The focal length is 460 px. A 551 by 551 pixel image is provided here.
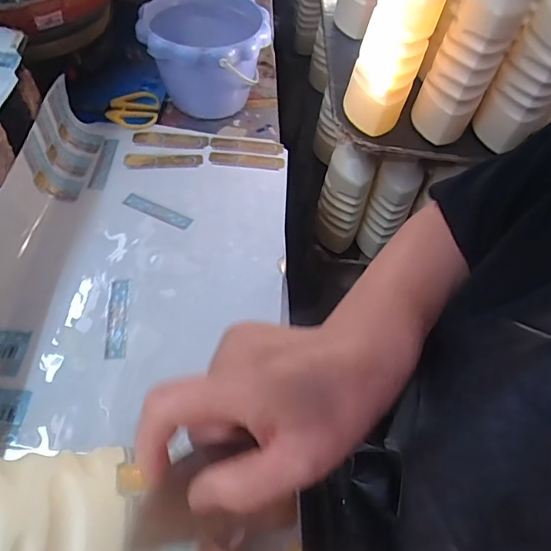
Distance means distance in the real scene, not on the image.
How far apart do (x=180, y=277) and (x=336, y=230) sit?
378 mm

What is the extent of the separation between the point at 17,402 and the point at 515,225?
1.349 ft

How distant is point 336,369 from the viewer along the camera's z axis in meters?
0.230

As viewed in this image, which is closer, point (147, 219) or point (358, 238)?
point (147, 219)

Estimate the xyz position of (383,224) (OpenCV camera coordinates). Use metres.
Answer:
(0.177, -0.083, 0.742)

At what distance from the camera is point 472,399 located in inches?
9.98

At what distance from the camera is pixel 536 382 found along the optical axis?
22.6cm

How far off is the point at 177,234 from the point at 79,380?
17.8 cm

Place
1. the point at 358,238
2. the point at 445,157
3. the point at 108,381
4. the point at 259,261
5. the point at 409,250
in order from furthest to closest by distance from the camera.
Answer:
1. the point at 358,238
2. the point at 445,157
3. the point at 259,261
4. the point at 108,381
5. the point at 409,250

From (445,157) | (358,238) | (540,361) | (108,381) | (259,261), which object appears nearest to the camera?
(540,361)

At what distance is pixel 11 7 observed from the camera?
1.502ft

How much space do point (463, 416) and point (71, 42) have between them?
22.45 inches

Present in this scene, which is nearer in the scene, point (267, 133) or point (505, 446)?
point (505, 446)

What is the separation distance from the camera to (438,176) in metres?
0.729

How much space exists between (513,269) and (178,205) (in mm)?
367

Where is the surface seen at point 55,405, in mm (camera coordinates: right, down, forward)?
(-189, 112, 403)

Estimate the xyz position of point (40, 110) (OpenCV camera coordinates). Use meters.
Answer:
(-0.253, -0.178, 0.498)

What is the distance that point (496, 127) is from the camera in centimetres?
57.2

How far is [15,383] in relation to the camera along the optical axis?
0.407 metres

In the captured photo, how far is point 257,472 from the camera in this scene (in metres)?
0.213

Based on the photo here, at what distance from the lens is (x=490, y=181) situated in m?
0.326

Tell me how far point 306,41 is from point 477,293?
1.087m

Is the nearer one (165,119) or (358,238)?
(165,119)
